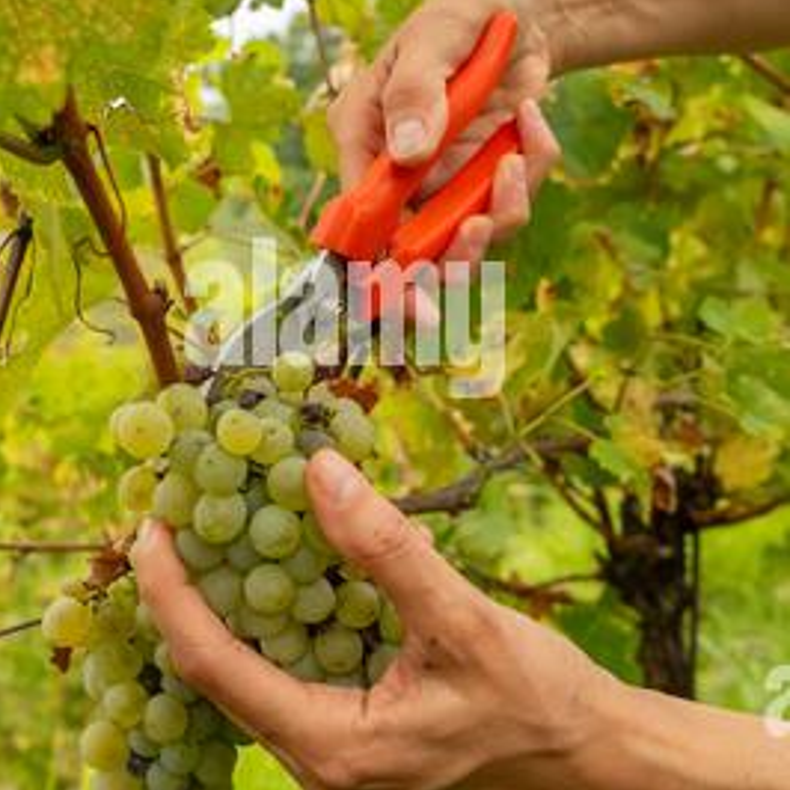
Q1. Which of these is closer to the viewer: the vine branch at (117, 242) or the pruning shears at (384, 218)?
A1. The closer one is the vine branch.

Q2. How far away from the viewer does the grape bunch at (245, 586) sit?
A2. That's 92.2 centimetres.

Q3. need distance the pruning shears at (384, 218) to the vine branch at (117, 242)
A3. ~17.1 centimetres

